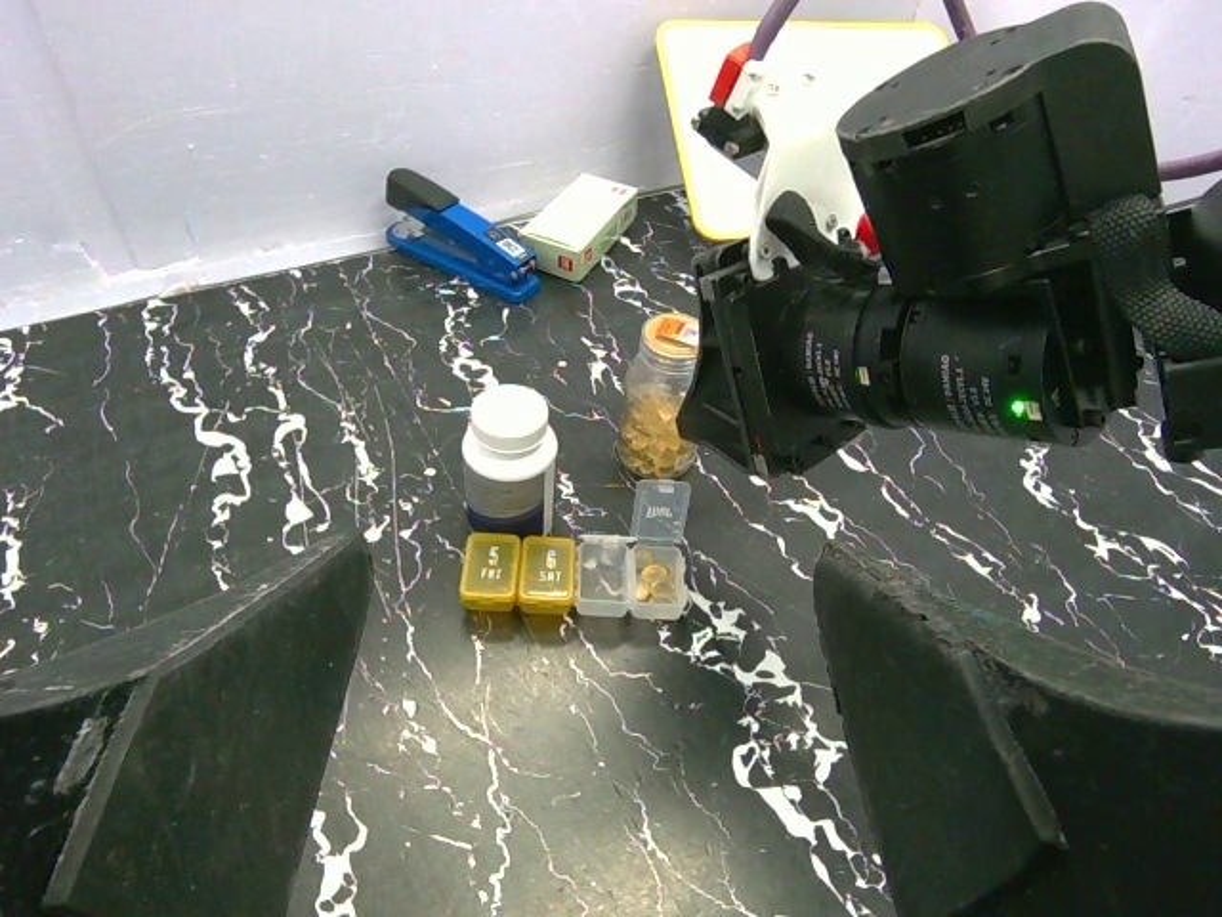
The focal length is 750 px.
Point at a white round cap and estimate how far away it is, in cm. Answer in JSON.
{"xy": [506, 411], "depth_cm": 37.7}
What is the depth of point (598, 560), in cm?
40.1
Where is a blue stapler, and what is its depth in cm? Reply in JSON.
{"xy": [443, 234], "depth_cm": 59.4}
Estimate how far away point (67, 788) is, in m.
0.07
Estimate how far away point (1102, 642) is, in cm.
40.9
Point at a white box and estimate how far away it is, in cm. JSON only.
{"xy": [569, 234], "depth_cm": 60.1}
